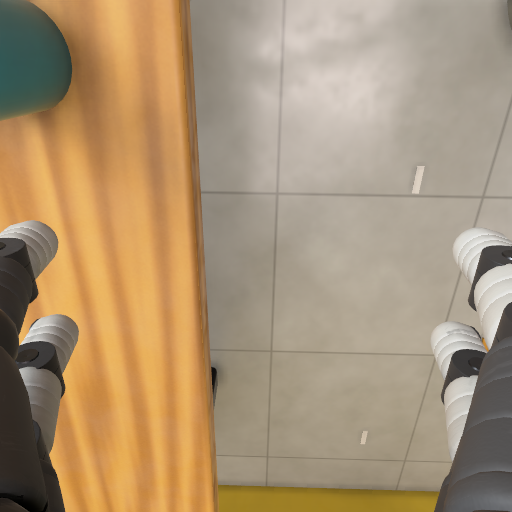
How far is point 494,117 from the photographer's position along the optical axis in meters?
1.008

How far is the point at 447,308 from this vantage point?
4.228 ft

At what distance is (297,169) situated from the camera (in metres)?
1.084

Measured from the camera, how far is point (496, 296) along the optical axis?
8.8 centimetres

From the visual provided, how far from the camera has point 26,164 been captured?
1.031 feet

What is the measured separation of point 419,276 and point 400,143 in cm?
44.2

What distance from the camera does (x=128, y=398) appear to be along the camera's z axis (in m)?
0.437

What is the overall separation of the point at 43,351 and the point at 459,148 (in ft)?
3.823

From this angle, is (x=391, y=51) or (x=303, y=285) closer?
(x=391, y=51)

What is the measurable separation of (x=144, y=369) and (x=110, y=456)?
0.162 meters

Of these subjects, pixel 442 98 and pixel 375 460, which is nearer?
pixel 442 98

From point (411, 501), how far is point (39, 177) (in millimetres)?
2022

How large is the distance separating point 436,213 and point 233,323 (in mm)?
747

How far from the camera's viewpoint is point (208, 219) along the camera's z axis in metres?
1.161

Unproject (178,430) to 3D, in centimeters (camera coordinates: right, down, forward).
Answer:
(-9.4, 21.1, 46.0)

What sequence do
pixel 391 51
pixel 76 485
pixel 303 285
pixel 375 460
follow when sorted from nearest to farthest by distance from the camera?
pixel 76 485 → pixel 391 51 → pixel 303 285 → pixel 375 460

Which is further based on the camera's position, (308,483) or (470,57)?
(308,483)

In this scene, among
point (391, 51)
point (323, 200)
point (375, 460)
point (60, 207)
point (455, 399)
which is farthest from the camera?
point (375, 460)

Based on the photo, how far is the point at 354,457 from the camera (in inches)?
65.21

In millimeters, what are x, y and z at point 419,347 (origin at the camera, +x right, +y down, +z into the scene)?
(589, 330, 1369)

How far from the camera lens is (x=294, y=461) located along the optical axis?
167.9 centimetres

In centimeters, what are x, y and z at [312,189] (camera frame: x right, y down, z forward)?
(16.5, -19.4, 111.0)

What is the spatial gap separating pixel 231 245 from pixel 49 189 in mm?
882
